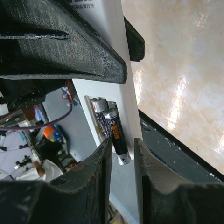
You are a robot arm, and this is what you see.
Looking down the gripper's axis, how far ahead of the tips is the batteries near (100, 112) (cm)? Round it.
That'd be 1 cm.
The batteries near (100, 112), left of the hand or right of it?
Hmm, left.
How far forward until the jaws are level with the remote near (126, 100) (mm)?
I'd say 7 mm.
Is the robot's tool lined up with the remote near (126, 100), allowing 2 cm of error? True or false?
False
